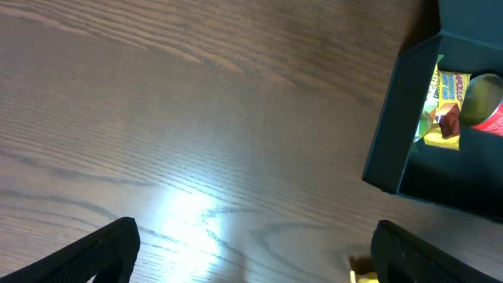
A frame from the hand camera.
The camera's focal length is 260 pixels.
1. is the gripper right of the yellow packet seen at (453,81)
nope
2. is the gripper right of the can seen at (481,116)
nope
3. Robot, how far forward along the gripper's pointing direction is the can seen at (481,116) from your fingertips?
21.6cm
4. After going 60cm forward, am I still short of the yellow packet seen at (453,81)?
nope
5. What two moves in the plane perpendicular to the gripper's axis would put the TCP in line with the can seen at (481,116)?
27.4cm to the right; 3.4cm down
